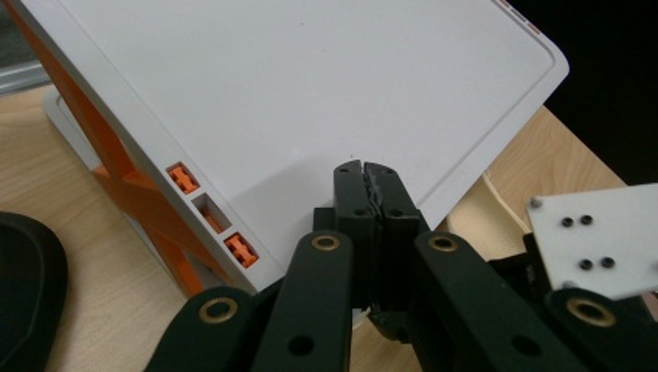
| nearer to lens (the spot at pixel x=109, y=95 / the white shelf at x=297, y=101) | spot at pixel x=109, y=95 |
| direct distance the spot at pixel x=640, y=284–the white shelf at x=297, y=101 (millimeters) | 148 |
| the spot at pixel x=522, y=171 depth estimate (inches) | 16.6 |
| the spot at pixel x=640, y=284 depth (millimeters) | 128 |
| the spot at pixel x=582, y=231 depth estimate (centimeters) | 14.8 |
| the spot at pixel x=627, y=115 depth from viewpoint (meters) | 0.504 |
